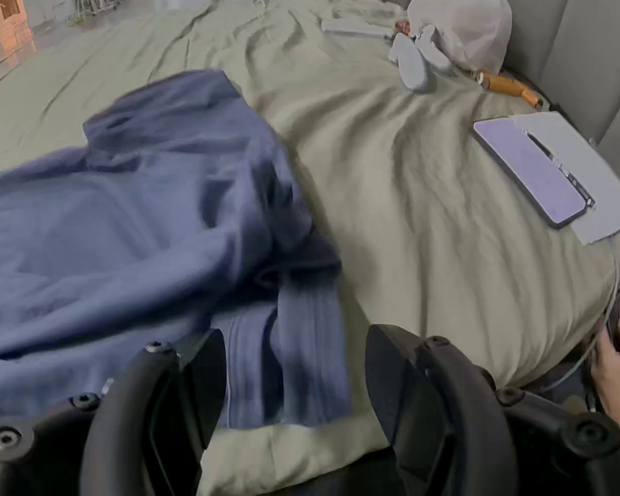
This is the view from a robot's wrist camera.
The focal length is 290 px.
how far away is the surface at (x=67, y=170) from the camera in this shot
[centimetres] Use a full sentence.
Measured from the camera, the surface at (x=67, y=170) is 21.6 cm away.
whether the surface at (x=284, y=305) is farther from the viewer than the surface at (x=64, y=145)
No
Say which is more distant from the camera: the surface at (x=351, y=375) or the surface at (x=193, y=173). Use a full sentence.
From the camera's viewpoint, the farther of the surface at (x=351, y=375) and the surface at (x=193, y=173) is the surface at (x=193, y=173).
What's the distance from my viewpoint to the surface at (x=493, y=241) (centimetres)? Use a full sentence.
The camera's distance to the surface at (x=493, y=241) comes out to 21.2 cm.
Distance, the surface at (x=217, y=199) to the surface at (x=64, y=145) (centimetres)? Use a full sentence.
From the surface at (x=217, y=199) to the surface at (x=64, y=145) it is 25.8 cm.
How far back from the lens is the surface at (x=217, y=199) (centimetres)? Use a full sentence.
From where the picture was taken, the surface at (x=217, y=199) is about 19.9 cm away.
